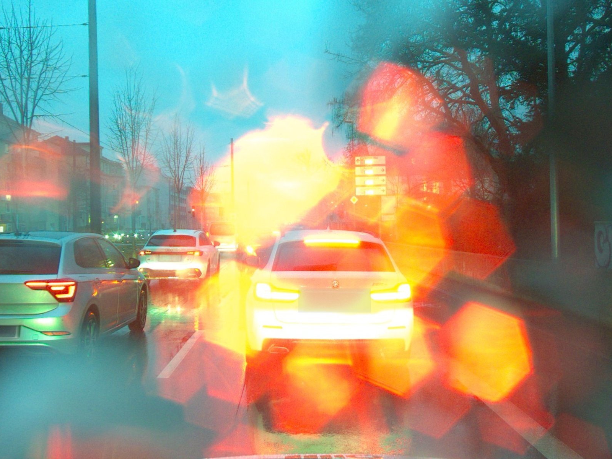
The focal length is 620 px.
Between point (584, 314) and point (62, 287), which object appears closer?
point (62, 287)

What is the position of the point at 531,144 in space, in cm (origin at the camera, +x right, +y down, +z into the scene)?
(534, -192, 1463)

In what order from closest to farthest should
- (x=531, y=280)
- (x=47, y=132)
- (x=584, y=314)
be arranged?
(x=584, y=314) → (x=531, y=280) → (x=47, y=132)

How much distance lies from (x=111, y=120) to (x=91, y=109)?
4.53 m

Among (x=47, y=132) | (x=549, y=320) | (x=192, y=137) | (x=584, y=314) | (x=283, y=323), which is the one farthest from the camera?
(x=192, y=137)

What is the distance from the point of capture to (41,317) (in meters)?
6.01

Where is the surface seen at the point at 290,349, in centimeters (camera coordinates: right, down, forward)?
(-15, 112, 604)

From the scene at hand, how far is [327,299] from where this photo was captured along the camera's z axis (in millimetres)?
6129

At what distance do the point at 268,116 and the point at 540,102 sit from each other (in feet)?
73.4

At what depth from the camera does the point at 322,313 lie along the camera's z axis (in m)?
6.11

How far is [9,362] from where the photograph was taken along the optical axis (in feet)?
19.6

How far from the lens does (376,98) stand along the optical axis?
29744 millimetres

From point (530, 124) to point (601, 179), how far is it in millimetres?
2616

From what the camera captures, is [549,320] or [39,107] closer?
[549,320]

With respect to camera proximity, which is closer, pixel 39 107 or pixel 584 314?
pixel 584 314

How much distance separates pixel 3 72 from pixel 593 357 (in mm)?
12550

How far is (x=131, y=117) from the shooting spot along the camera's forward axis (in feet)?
78.2

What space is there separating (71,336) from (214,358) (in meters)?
1.46

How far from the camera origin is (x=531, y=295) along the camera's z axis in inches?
468

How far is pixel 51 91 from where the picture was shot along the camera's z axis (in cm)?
1432

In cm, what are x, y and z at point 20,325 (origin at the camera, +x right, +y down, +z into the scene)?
(-279, 89, 602)

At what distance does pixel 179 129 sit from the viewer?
112 feet

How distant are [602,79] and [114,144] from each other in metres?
17.2
